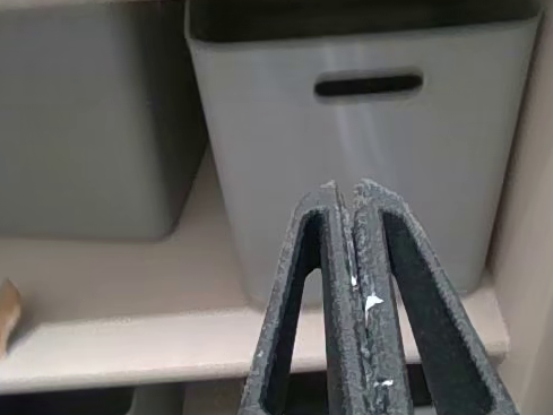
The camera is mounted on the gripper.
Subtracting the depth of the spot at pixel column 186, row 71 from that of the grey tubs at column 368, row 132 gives -8.8 inches.
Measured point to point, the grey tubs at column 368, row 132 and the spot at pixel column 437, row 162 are 2.6 inches apart.
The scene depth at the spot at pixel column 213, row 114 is 21.7 inches.
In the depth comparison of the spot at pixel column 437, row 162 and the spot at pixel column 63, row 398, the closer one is the spot at pixel column 437, row 162.
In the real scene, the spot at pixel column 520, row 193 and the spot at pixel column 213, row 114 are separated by 10.2 inches, point to point.
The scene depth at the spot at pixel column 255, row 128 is 21.8 inches.
